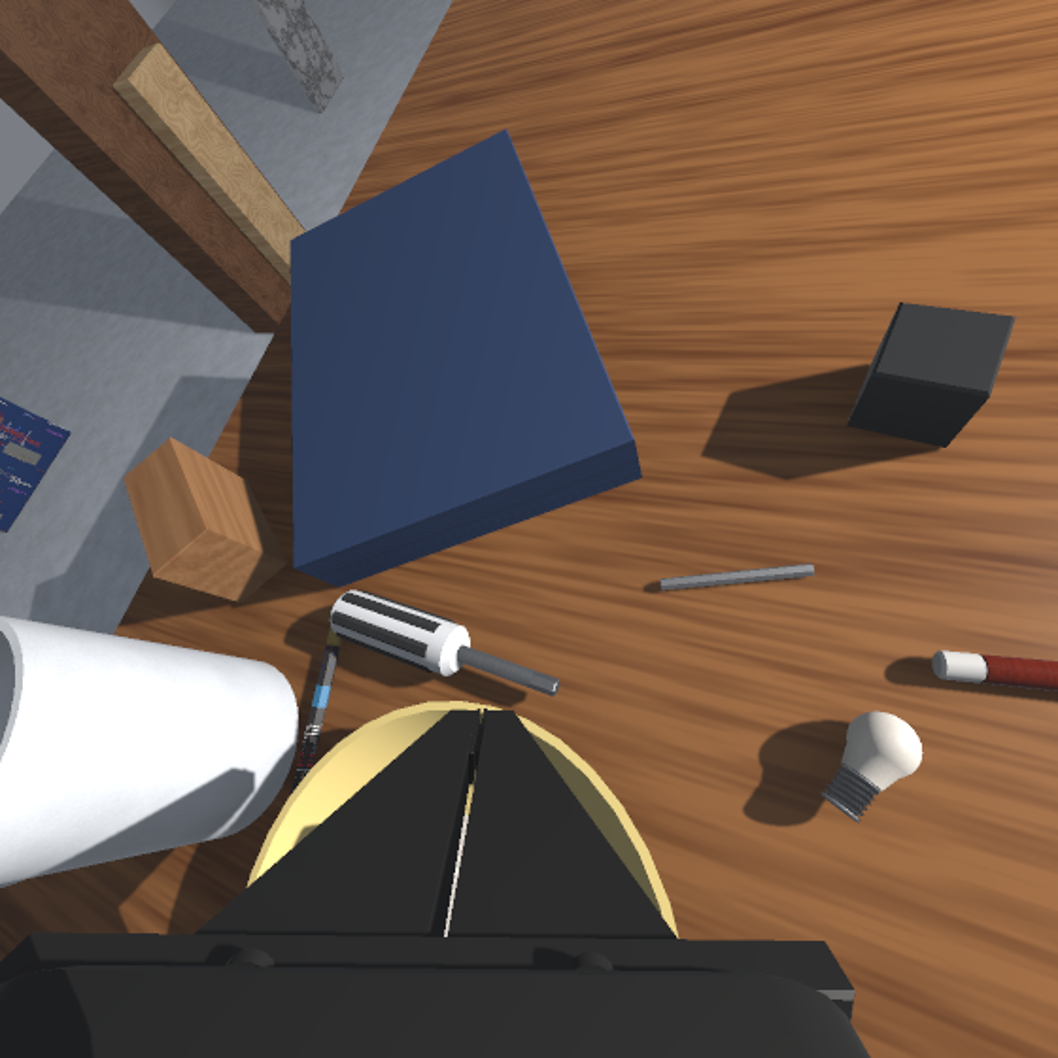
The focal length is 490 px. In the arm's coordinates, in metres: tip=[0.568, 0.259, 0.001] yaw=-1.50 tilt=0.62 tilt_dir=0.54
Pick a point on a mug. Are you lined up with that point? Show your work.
Mug: at (131, 747)
Going straight down, the gripper lands at: (565, 728)
Offset right in the image ≈ -0.129 m
Offset up in the image ≈ -0.007 m
Image right, in the arm's axes = (cos(yaw), sin(yaw)) = (cos(-1.50), sin(-1.50)) = (0.071, -0.997)
Image up, in the arm's axes = (-sin(yaw), cos(yaw)) = (0.997, 0.071)
Move = offset right * image right + offset up * image up = -0.129 * (0.071, -0.997) + (-0.007) * (0.997, 0.071) = (-0.016, 0.128) m
Goal = tip + move = (0.568, 0.259) + (-0.016, 0.128) = (0.552, 0.387) m
Distance to move = sqrt((-0.016)^2 + 0.128^2) = 0.129 m
Lined up (within 0.02 m)? 0.129 >= 0.02, so no
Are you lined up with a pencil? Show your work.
Pencil: at (318, 709)
Going straight down, the gripper lands at: (565, 728)
Offset right in the image ≈ -0.115 m
Offset up in the image ≈ 0.008 m
Image right, in the arm's axes = (cos(yaw), sin(yaw)) = (cos(-1.50), sin(-1.50)) = (0.071, -0.997)
Image up, in the arm's axes = (-sin(yaw), cos(yaw)) = (0.997, 0.071)
Move = offset right * image right + offset up * image up = -0.115 * (0.071, -0.997) + 0.008 * (0.997, 0.071) = (0.000, 0.115) m
Goal = tip + move = (0.568, 0.259) + (0.000, 0.115) = (0.568, 0.374) m
Distance to move = sqrt(0.000^2 + 0.115^2) = 0.115 m
Lined up (within 0.02 m)? 0.115 >= 0.02, so no
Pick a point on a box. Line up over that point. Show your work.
Box: at (441, 373)
Going straight down, the gripper lands at: (565, 728)
Offset right in the image ≈ -0.052 m
Offset up in the image ≈ 0.163 m
Image right, in the arm's axes = (cos(yaw), sin(yaw)) = (cos(-1.50), sin(-1.50)) = (0.071, -0.997)
Image up, in the arm's axes = (-sin(yaw), cos(yaw)) = (0.997, 0.071)
Move = offset right * image right + offset up * image up = -0.052 * (0.071, -0.997) + 0.163 * (0.997, 0.071) = (0.159, 0.063) m
Goal = tip + move = (0.568, 0.259) + (0.159, 0.063) = (0.727, 0.322) m
Distance to move = sqrt(0.159^2 + 0.063^2) = 0.171 m
Lined up before moving (within 0.02 m)? 0.171 >= 0.02, so no
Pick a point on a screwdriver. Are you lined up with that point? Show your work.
Screwdriver: at (422, 639)
Going straight down, the gripper lands at: (565, 728)
Offset right in the image ≈ -0.055 m
Offset up in the image ≈ 0.034 m
Image right, in the arm's axes = (cos(yaw), sin(yaw)) = (cos(-1.50), sin(-1.50)) = (0.071, -0.997)
Image up, in the arm's axes = (-sin(yaw), cos(yaw)) = (0.997, 0.071)
Move = offset right * image right + offset up * image up = -0.055 * (0.071, -0.997) + 0.034 * (0.997, 0.071) = (0.030, 0.057) m
Goal = tip + move = (0.568, 0.259) + (0.030, 0.057) = (0.598, 0.316) m
Distance to move = sqrt(0.030^2 + 0.057^2) = 0.064 m
Lined up (within 0.02 m)? 0.064 >= 0.02, so no
